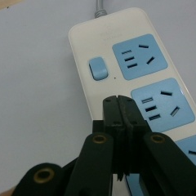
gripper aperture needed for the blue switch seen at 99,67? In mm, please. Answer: 12 mm.
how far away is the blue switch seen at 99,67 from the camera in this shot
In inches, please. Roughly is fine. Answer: 5 in.
